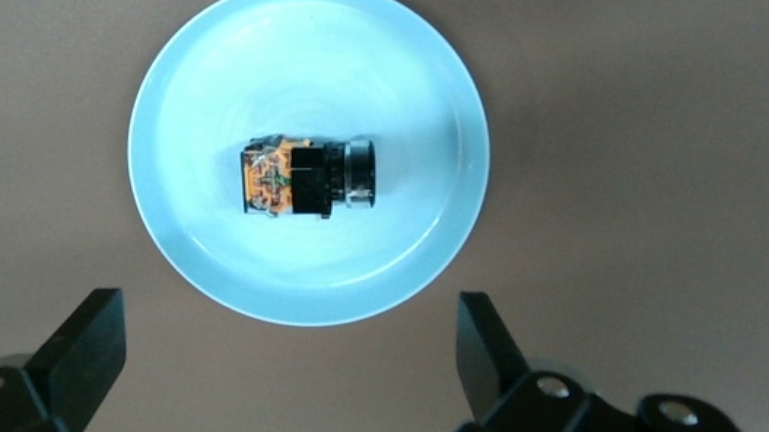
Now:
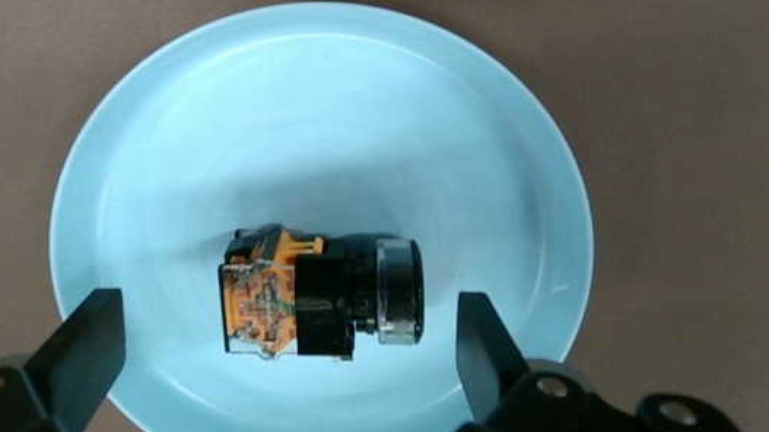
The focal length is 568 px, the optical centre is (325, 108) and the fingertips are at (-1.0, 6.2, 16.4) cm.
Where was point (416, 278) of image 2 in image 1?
[370, 163]
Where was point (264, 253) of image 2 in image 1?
[271, 144]
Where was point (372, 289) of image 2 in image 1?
[341, 170]
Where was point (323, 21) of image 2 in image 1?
out of view
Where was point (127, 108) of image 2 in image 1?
[179, 53]
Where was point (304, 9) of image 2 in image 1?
out of view
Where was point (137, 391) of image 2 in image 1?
[180, 251]
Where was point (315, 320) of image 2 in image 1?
[304, 188]
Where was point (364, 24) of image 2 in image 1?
out of view
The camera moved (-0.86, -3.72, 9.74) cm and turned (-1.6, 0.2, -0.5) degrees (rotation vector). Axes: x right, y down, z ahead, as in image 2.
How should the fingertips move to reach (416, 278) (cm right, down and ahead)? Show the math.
Match in image 1: (370, 163)
Lens distortion: small
Without the rotation = (370, 163) rotated by (1.6, -0.2, 0.5) degrees = (367, 147)
Disparity in y = 147 - 278 = -131 px
Pixels from centre = 147 - 108 = 39 px
Depth = (focal length * move down - pixels from centre * move ahead) / disparity = (568 * (-3.72) - 39 * 9.74) / (-131) = (-2112.96 - 379.86) / (-131) = -2492.82 / (-131) = 19.0 cm
Right of the camera = (x - centre x) * depth / focal length = (416 - 325) * 19.0 / 568 = 3.0 cm
Down from the camera = (y - centre y) * depth / focal length = (278 - 108) * 19.0 / 568 = 5.7 cm
From the fingertips = (right, down, depth) - fingertips = (3.0, 5.7, 19.0) - (-1.0, 6.2, 16.4) = (4.0, -0.5, 2.6) cm
Between the fingers? no
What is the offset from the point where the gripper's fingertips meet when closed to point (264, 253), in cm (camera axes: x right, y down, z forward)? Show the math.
Match in image 1: (271, 144)
Lens distortion: small
Without the rotation = (271, 144) rotated by (1.6, -0.2, 0.5) degrees = (269, 128)
Disparity in y = 128 - 253 = -125 px
Pixels from centre = 128 - 108 = 20 px
Depth = (focal length * move down - pixels from centre * move ahead) / disparity = (568 * (-3.72) - 20 * 9.74) / (-125) = (-2112.96 - 194.8) / (-125) = -2307.76 / (-125) = 18.5 cm
Right of the camera = (x - centre x) * depth / focal length = (264 - 325) * 18.5 / 568 = -2.0 cm
Down from the camera = (y - centre y) * depth / focal length = (253 - 108) * 18.5 / 568 = 4.7 cm
From the fingertips = (right, down, depth) - fingertips = (-2.0, 4.7, 18.5) - (-1.0, 6.2, 16.4) = (-1.0, -1.5, 2.1) cm
Between the fingers? no
